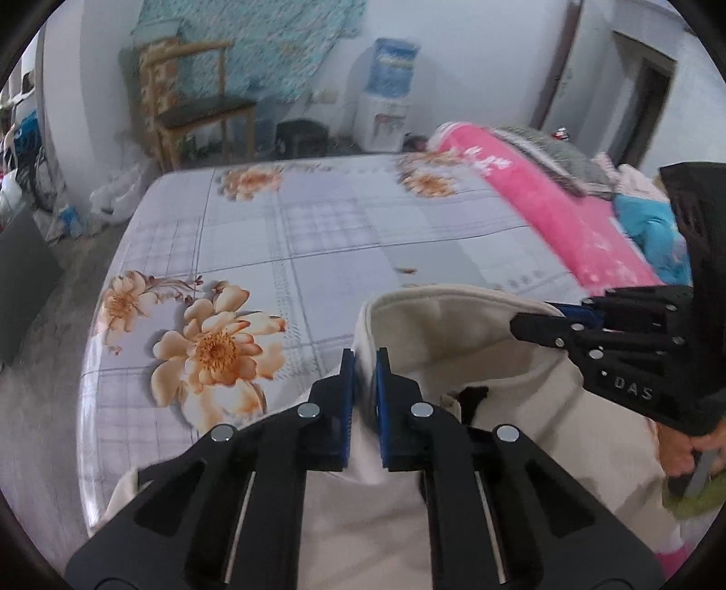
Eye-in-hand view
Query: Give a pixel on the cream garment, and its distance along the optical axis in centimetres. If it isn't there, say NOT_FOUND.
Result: (454, 345), 18 cm
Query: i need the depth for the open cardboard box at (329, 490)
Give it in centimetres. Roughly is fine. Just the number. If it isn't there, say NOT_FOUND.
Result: NOT_FOUND
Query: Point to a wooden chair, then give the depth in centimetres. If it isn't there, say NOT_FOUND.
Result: (195, 105), 87 cm
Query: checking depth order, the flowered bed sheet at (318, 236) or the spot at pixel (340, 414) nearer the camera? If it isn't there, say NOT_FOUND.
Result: spot at pixel (340, 414)
